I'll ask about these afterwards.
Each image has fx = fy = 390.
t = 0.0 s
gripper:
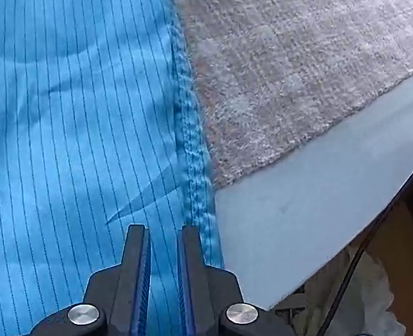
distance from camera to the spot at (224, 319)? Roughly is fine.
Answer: ~0.08 metres
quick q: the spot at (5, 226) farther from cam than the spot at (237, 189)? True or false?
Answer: False
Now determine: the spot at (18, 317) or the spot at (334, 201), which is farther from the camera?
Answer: The spot at (334, 201)
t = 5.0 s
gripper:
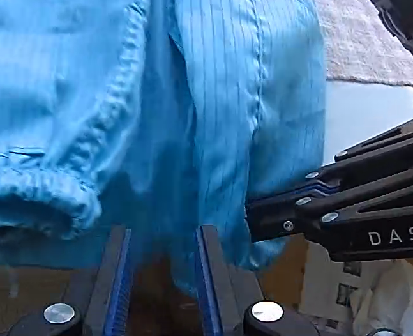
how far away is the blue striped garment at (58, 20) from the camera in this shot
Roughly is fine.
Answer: ~0.16 metres
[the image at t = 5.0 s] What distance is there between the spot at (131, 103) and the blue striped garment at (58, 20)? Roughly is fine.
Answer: ~0.06 metres
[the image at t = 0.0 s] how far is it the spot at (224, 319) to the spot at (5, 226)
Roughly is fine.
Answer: ~0.10 metres
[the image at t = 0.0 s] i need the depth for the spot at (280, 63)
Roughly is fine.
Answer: ~0.22 metres
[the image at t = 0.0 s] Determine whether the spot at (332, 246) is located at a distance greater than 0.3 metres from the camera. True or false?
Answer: False
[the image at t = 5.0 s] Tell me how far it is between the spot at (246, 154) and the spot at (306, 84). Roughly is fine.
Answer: ~0.06 metres
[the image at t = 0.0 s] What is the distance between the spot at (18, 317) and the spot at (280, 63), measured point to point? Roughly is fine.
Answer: ~0.18 metres
